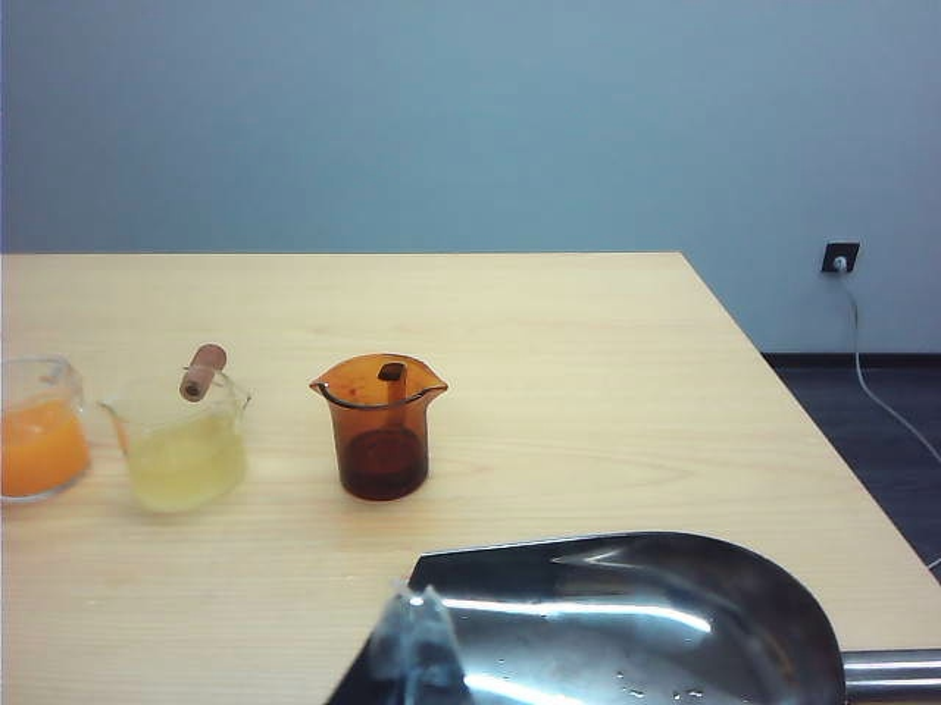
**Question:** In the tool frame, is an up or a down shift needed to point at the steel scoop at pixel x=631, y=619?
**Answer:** Move down.

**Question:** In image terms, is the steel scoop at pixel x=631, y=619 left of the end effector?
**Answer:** No.

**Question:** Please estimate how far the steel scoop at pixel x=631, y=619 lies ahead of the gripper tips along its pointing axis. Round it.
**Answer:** 10 centimetres or so.

